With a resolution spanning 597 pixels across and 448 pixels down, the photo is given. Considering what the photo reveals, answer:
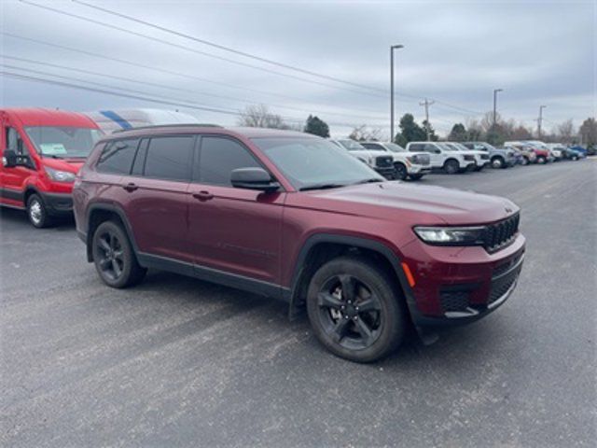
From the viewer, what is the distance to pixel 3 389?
322cm

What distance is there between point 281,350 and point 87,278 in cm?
330

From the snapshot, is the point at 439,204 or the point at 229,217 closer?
the point at 439,204

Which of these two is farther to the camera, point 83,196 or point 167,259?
point 83,196

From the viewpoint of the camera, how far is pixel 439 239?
10.7 ft

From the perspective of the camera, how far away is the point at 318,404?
3023 mm

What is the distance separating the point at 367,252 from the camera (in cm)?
361

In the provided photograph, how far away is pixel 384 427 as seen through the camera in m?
2.79

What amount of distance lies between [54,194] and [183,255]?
548cm

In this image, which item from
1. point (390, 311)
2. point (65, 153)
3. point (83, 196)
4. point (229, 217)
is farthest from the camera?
point (65, 153)

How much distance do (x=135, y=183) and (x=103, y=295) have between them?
1.33 metres

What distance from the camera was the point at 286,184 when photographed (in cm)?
395

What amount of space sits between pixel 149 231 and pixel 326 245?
86.5 inches

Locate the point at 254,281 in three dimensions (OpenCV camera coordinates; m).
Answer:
(-0.40, 0.52, 4.12)

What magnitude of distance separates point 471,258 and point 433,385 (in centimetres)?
95

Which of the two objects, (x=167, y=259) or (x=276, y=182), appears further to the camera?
(x=167, y=259)

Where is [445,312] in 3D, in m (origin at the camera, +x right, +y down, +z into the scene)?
(1.05, 0.63, 3.27)

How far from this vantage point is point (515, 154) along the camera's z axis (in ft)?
116

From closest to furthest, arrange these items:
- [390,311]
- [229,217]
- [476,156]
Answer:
[390,311] → [229,217] → [476,156]

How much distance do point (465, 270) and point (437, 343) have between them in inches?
37.6

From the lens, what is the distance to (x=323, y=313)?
12.4 feet

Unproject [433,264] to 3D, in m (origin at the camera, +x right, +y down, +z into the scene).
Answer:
(0.94, 0.28, 3.19)

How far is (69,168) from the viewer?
29.6 ft
